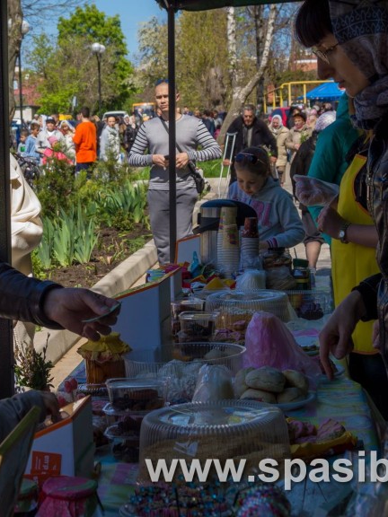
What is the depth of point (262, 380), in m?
2.689
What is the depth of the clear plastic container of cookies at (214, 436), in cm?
210.0
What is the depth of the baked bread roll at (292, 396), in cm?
271.9
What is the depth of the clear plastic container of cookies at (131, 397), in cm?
252.0
